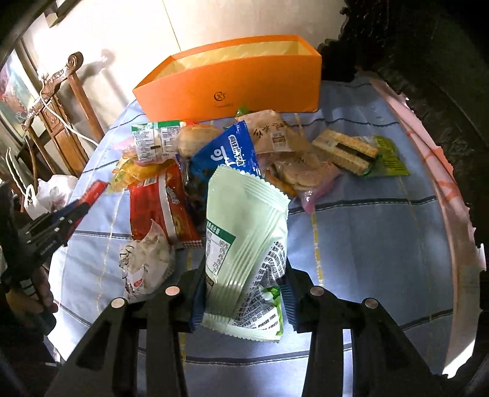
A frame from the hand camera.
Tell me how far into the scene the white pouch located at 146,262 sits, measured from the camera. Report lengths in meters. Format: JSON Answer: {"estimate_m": 0.172}
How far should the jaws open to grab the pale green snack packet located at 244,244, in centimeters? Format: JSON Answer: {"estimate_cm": 4.1}
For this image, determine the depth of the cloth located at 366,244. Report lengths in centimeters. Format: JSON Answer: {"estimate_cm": 18.1}
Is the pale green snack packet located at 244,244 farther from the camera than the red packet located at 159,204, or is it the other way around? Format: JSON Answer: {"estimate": "red packet"}
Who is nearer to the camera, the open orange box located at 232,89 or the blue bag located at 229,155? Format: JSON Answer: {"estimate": "blue bag"}
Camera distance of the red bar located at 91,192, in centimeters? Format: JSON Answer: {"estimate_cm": 20.6}
